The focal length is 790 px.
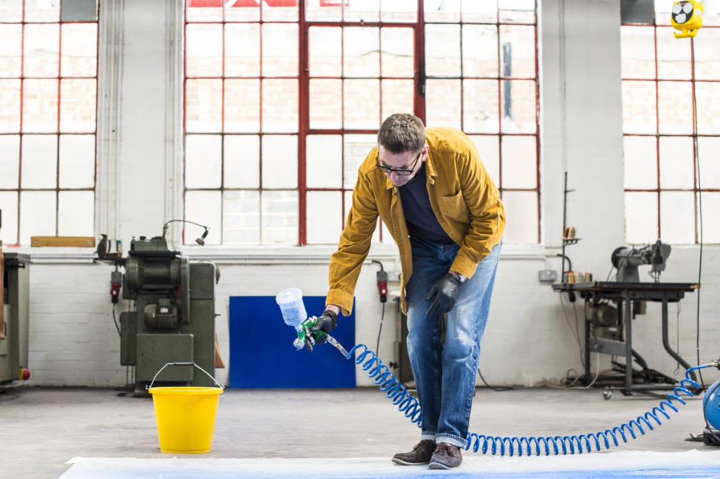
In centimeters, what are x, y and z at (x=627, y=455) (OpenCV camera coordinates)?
(93, 75, 275)

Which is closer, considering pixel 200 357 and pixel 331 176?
pixel 200 357

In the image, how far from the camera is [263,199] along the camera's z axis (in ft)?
20.5

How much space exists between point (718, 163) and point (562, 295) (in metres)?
1.75

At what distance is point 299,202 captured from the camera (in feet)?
20.5

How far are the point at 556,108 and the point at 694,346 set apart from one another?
218 cm

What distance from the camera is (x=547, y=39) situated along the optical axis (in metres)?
6.44

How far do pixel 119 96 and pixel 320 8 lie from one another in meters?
1.75

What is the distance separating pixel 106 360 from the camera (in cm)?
594

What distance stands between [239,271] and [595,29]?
11.4 feet

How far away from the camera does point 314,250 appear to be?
6153mm

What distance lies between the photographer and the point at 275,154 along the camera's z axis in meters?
6.28

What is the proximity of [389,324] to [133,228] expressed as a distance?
2113mm

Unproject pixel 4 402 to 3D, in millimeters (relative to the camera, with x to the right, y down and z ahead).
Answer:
(-2228, 1021, 4873)

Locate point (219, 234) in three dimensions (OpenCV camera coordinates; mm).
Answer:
(-1104, -41, 6184)

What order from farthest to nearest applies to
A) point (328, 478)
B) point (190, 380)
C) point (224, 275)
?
point (224, 275), point (190, 380), point (328, 478)

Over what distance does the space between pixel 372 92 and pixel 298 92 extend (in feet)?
1.94

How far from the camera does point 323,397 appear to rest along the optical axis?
5.42 metres

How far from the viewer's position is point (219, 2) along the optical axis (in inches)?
249

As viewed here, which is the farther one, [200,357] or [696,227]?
[696,227]

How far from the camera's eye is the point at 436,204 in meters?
2.49

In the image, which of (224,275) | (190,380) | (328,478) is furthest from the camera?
(224,275)
